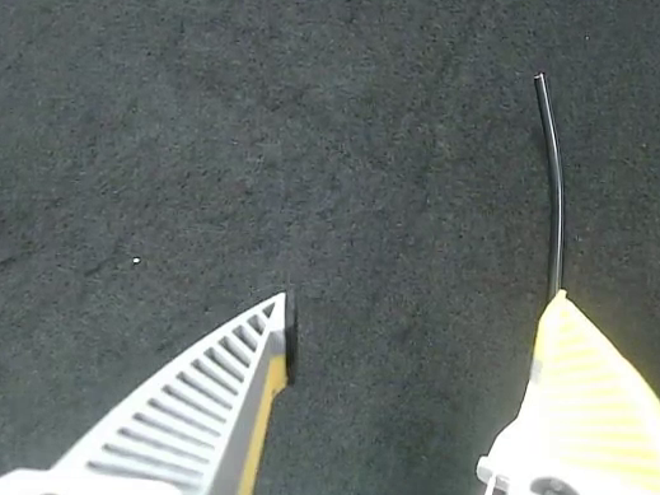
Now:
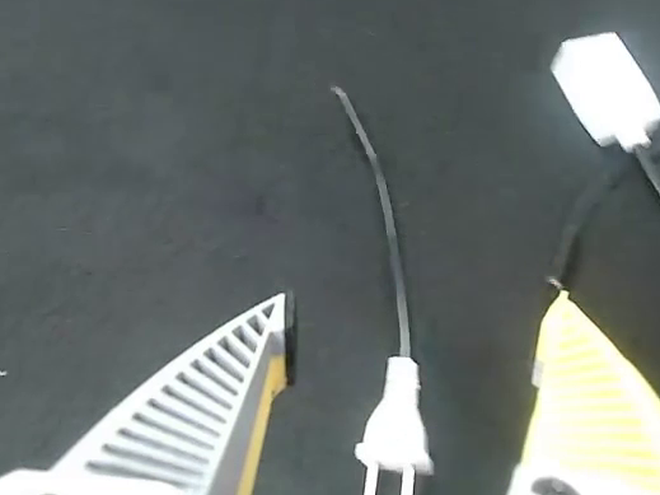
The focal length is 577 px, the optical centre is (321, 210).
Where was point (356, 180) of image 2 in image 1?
[535, 181]
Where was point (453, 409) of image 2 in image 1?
hidden
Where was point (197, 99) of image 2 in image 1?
[389, 55]
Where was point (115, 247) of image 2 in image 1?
[278, 177]
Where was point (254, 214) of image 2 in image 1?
[422, 185]
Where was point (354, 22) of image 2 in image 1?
[567, 20]
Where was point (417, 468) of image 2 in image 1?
out of view
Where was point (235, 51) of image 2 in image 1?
[438, 17]
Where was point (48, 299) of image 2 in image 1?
[205, 208]
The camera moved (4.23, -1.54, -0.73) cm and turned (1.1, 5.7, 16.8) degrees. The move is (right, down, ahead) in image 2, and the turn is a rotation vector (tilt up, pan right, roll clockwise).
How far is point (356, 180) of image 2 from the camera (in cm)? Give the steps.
Match in image 1: (535, 181)
Lens distortion: small
Without the rotation = (535, 181) rotated by (-1.1, -5.7, -16.8) degrees = (457, 142)
Parallax in x = 457 - 356 = 101 px
Pixels from centre = 457 - 321 = 136 px
Depth = (focal length × move right - pixels from centre × move ahead) / parallax = (577 × 4.23 - 136 × (-0.73)) / 101 = (2440.71 - (-99.28)) / 101 = 2539.99 / 101 = 25.1 cm
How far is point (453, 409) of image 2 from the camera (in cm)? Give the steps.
Match in image 1: hidden, so can't triangulate
Depth by eye ≈ 21.3 cm
